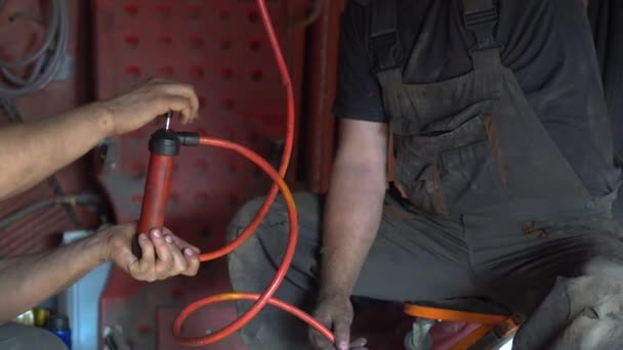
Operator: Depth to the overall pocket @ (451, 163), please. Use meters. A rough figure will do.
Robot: 2.2
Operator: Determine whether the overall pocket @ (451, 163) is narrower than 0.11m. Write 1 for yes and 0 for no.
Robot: 0
